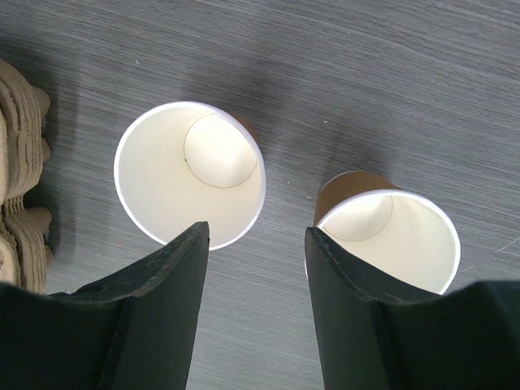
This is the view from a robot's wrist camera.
the cup at x=188, y=164 left/right of gripper: left
